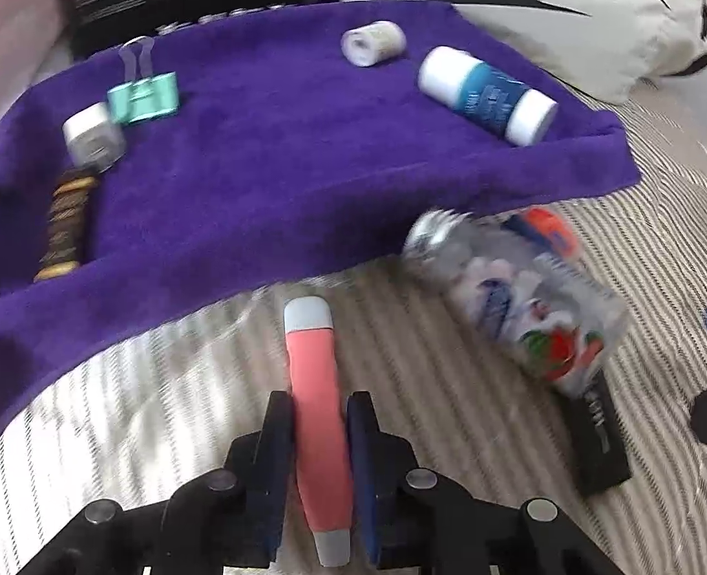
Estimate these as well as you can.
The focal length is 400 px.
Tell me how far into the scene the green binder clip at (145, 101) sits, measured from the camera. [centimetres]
19.8 centimetres
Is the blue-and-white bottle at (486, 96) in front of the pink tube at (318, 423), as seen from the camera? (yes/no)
No
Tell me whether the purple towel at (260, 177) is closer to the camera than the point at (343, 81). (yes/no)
Yes
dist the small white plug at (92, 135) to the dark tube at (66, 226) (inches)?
2.2 inches
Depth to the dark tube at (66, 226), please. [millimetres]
145 millimetres
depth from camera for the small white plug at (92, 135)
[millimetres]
163 millimetres
